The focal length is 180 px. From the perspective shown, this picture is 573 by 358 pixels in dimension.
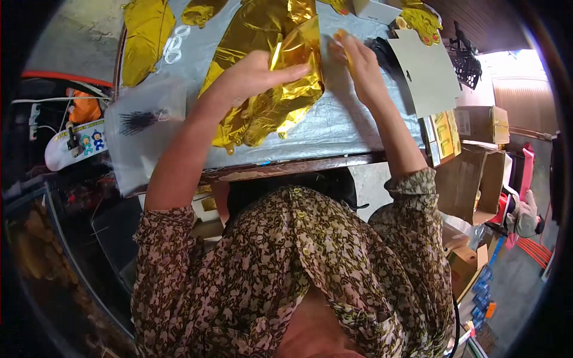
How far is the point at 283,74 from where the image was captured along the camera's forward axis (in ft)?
0.723

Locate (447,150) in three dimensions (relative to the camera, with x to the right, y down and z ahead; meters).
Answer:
(0.434, -0.073, 0.333)

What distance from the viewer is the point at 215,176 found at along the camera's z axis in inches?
13.35

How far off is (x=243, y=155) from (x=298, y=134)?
4.36 inches

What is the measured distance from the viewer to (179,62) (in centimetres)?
29.5

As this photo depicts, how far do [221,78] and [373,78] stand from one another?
21.7 cm

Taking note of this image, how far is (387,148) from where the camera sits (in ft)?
0.951

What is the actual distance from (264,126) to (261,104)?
0.163 ft

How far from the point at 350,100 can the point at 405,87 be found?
160mm

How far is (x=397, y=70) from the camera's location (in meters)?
0.308

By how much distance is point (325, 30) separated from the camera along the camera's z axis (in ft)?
0.955

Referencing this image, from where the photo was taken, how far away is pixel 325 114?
0.336m

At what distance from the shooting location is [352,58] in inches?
8.91

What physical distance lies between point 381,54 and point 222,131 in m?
0.388

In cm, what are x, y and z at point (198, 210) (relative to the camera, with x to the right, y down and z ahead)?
(-50.3, 19.5, 101.4)

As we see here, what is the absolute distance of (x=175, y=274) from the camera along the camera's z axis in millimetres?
167

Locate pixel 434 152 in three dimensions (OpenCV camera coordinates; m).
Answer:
(0.368, -0.062, 0.331)

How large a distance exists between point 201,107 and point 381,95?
0.255m
